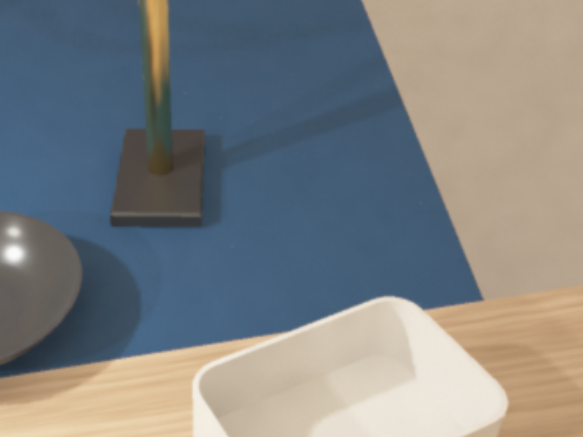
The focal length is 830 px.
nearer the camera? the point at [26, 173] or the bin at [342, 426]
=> the bin at [342, 426]
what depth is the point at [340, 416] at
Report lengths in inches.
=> 21 in
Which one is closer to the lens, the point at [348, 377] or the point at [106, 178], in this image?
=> the point at [348, 377]
